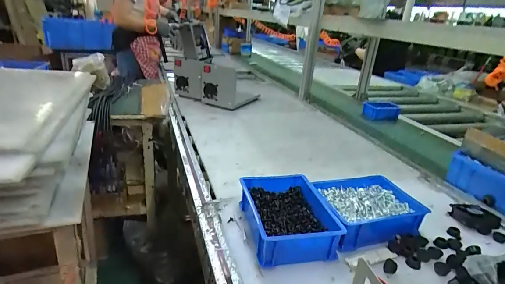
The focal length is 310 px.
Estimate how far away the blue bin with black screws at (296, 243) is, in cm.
59.1
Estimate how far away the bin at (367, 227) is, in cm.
63.3
